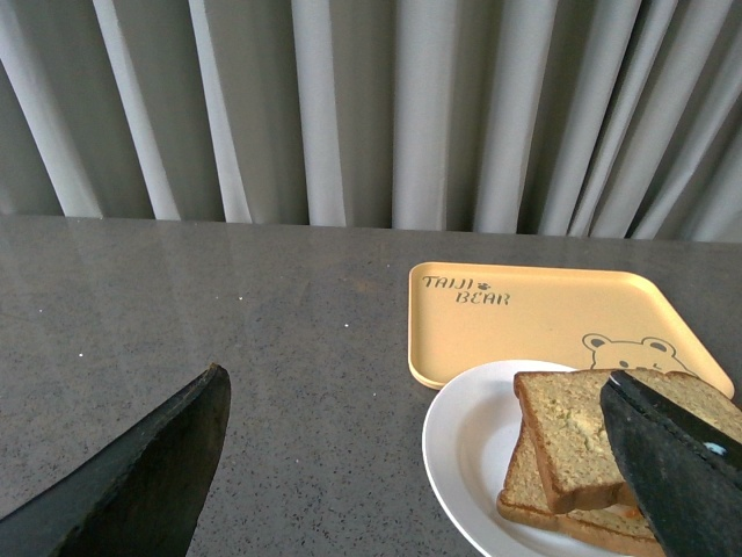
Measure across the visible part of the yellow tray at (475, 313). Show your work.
True size ≈ 30.1 cm
Edges: (409, 324), (692, 333)
Size in pixels = sqrt((692 - 409)^2 + (333 - 324)^2) = 283 px
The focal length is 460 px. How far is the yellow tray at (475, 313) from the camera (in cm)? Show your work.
Depth = focal length * true size / size in pixels = 460 * 30.1 / 283 = 48.9 cm
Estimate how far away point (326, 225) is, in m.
0.74
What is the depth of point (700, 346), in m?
0.47
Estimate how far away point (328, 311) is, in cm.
53.8
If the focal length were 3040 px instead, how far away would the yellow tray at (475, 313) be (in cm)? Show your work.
Depth = focal length * true size / size in pixels = 3040 * 30.1 / 283 = 323.3 cm
